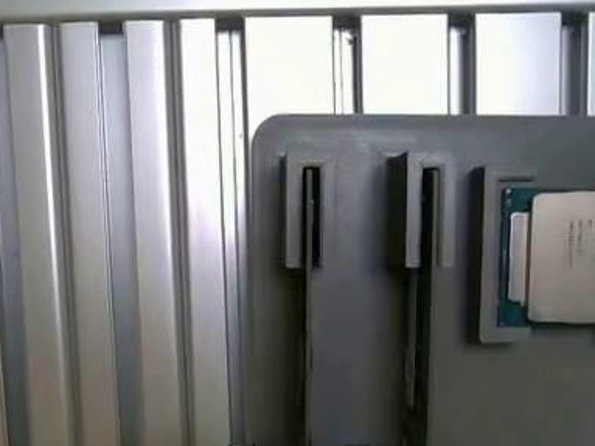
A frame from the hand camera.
Input: What's the camera's distance to the ram at x=306, y=376?
A) 14.0 cm B) 20.0 cm C) 28.6 cm
Output: B
Input: distance from camera to the grey holder at x=564, y=439?
A) 44.1 cm B) 21.6 cm
Output: B
Input: How far does the camera sit from point x=118, y=434?
A) 11.3 cm B) 3.4 cm C) 20.6 cm D) 6.2 cm
Output: C
Input: How much distance lies between the grey holder at x=564, y=439 and the processor at x=580, y=255, point to point?
A) 2.1 cm B) 3.1 cm C) 6.7 cm D) 4.6 cm
Output: C
Input: Guess how far the processor at x=580, y=255 is from the lens.
A) 9.8 cm B) 20.2 cm
Output: B
Input: Not the pixel distance, the real one: how far is point x=64, y=376 from the ram at x=306, y=376?
A) 8.5 cm B) 2.2 cm C) 4.3 cm
Output: A
